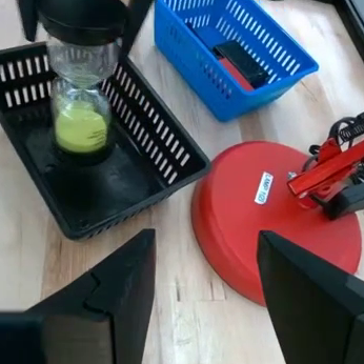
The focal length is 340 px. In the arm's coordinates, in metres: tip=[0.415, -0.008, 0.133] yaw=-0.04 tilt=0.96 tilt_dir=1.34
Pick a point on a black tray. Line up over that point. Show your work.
Black tray: pixel (153, 137)
Spot straight below the gripper: (133, 329)
Gap right in the picture ≈ 0.000 m
Gap up in the picture ≈ 0.141 m
Picture right, in the arm's axes = (cos(yaw), sin(yaw)) = (cos(-0.04), sin(-0.04)) = (0.999, -0.040)
Picture up, in the arm's axes = (-sin(yaw), cos(yaw)) = (0.040, 0.999)
Move = gap right × picture right + gap up × picture up = 0.000 × (0.999, -0.040) + 0.141 × (0.040, 0.999) = (0.006, 0.141) m
Goal = tip + move = (0.415, -0.008) + (0.006, 0.141) = (0.421, 0.133) m
Distance to move = √(0.006² + 0.141²) = 0.141 m
Lined up already (within 0.02 m)? 0.141 ≥ 0.02, so no
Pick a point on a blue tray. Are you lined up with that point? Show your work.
Blue tray: pixel (201, 70)
Spot straight below the gripper: (133, 329)
Gap right in the picture ≈ 0.043 m
Gap up in the picture ≈ 0.229 m
Picture right, in the arm's axes = (cos(yaw), sin(yaw)) = (cos(-0.04), sin(-0.04)) = (0.999, -0.040)
Picture up, in the arm's axes = (-sin(yaw), cos(yaw)) = (0.040, 0.999)
Move = gap right × picture right + gap up × picture up = 0.043 × (0.999, -0.040) + 0.229 × (0.040, 0.999) = (0.052, 0.227) m
Goal = tip + move = (0.415, -0.008) + (0.052, 0.227) = (0.467, 0.219) m
Distance to move = √(0.052² + 0.227²) = 0.233 m
Lined up (within 0.02 m)? 0.233 ≥ 0.02, so no
